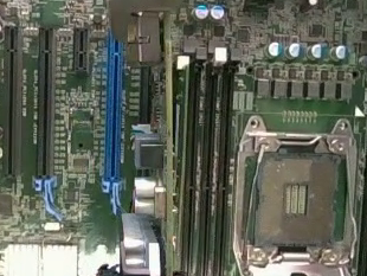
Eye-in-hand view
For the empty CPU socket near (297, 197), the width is 74 millimeters.
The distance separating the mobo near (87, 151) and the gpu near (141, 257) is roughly 157 millimeters.
